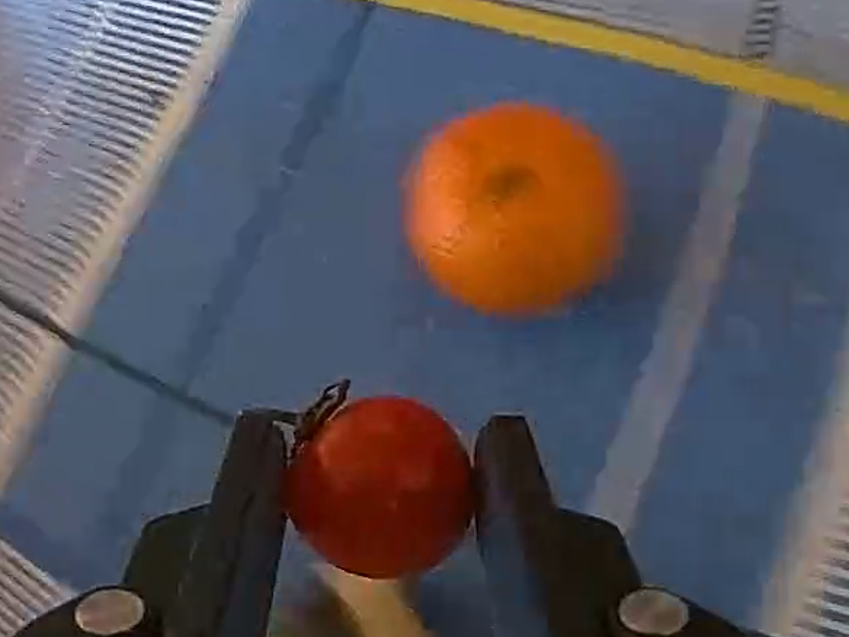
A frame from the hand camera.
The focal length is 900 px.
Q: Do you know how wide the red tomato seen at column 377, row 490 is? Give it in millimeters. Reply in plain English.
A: roughly 25 mm
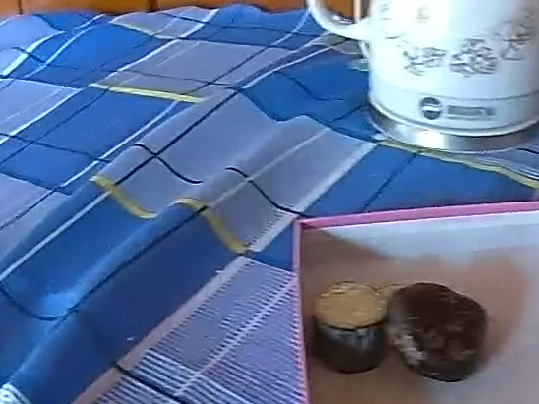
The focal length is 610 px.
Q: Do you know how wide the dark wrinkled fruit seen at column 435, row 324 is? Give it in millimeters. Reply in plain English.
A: roughly 46 mm
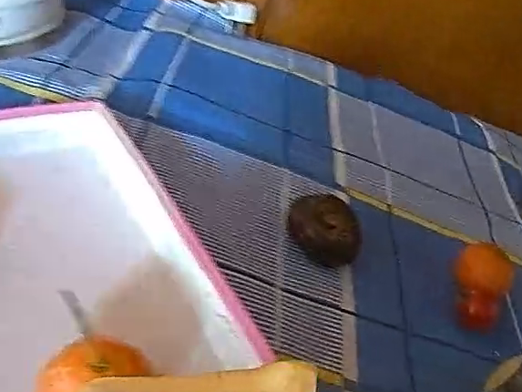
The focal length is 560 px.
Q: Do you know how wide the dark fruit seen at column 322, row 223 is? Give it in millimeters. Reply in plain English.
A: roughly 46 mm
